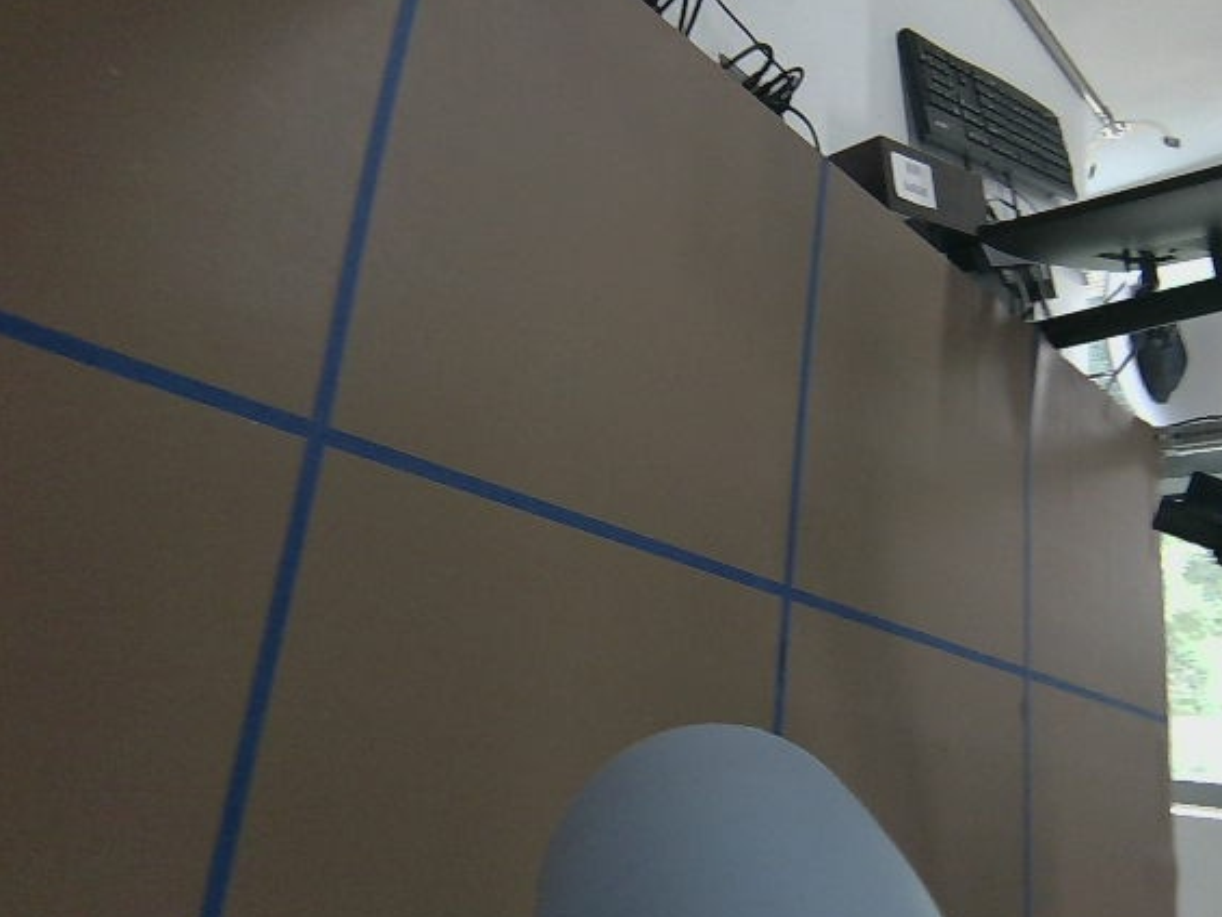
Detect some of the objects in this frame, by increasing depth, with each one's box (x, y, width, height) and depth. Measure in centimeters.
1. black box: [831, 136, 155, 102], 110.3 cm
2. black keyboard: [898, 30, 177, 169], 138.1 cm

